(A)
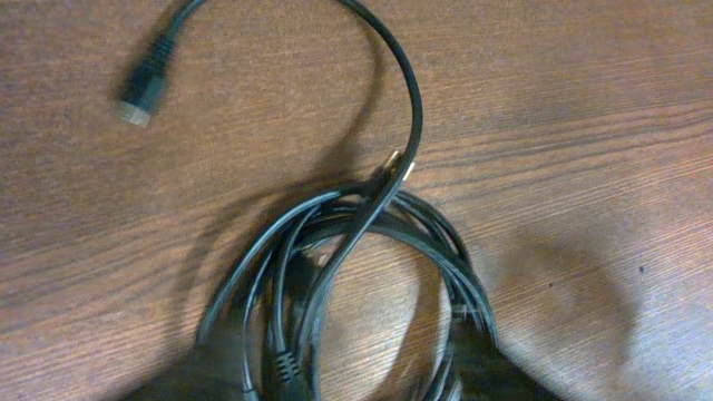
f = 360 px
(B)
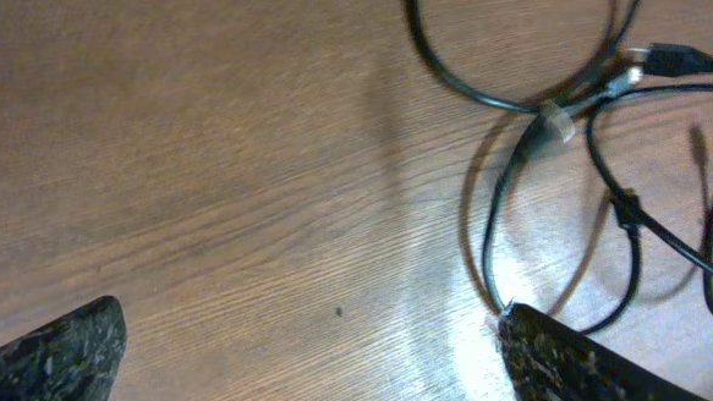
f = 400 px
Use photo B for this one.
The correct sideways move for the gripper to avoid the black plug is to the left.
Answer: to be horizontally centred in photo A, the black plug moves right.
